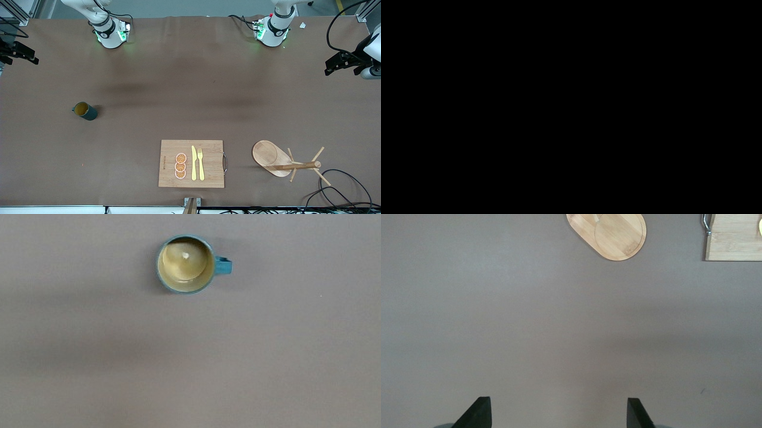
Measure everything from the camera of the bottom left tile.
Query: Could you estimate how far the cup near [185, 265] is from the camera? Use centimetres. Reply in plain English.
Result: The z-distance from the camera to the cup near [185, 265] is 58.7cm.
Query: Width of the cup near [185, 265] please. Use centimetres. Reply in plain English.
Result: The span of the cup near [185, 265] from edge to edge is 8.9cm.
